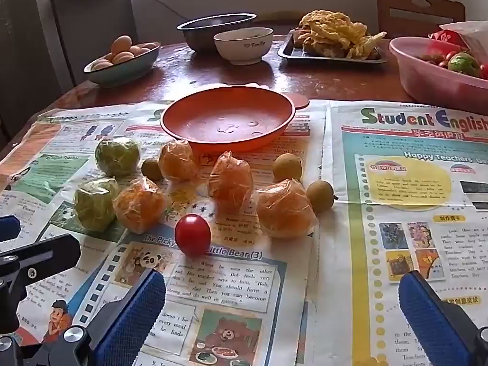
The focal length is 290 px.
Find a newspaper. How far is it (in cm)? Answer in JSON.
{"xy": [283, 352], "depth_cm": 15.0}
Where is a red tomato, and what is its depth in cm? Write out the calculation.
Pixel: (191, 232)
Edge pixels: (192, 214), (192, 257)
Apparent size = 257 - 214 = 43 px
Actual size: about 3.0 cm
Depth = focal length * actual size / apparent size = 290 * 3.0 / 43 = 20.2 cm
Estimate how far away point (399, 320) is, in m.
0.160
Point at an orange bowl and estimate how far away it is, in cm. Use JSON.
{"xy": [220, 119], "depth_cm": 34.5}
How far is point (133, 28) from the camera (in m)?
1.103
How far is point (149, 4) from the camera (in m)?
1.079
